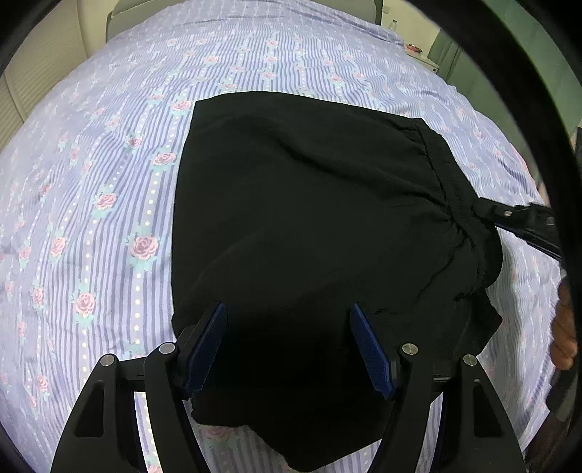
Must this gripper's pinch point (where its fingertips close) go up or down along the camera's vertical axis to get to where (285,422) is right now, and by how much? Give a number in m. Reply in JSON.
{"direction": "down", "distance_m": 0.073}

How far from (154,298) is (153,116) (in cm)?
22.3

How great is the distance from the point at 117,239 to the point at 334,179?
0.582 ft

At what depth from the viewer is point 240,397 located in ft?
0.355

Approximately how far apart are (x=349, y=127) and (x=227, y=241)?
0.501 ft

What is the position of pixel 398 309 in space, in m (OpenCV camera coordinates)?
(0.078, 0.043, 0.137)

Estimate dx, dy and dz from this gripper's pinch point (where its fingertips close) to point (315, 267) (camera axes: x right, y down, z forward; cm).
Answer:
(1.7, -2.3, 0.2)

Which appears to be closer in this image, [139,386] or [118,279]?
[139,386]

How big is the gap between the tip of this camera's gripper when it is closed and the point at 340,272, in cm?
3.9

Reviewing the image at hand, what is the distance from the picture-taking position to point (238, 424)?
4.04 inches

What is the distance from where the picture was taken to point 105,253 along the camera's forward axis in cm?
13.1

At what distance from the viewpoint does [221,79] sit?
0.814ft

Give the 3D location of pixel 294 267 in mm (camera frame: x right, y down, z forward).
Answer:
(5, 11, 131)

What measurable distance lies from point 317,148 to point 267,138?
4.1 cm

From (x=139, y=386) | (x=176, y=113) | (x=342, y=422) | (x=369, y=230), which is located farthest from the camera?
(x=176, y=113)

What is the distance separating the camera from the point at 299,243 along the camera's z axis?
0.137 m

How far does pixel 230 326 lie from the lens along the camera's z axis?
0.118m

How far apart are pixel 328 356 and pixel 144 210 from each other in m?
0.172

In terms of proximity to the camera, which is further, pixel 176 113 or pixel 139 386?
pixel 176 113

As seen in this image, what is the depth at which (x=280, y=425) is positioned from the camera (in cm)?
10.6

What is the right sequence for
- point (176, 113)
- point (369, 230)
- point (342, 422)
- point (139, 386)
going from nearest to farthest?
point (139, 386)
point (342, 422)
point (369, 230)
point (176, 113)

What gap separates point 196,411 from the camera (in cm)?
10.0

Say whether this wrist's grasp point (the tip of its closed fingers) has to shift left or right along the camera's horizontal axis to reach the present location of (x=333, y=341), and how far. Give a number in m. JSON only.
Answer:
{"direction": "right", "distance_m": 0.028}

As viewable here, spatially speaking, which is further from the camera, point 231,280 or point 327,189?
point 327,189

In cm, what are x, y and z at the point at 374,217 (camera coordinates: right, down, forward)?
(6.4, -2.3, 15.5)

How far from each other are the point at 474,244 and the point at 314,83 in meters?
0.301

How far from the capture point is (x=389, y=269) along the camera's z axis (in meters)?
0.143
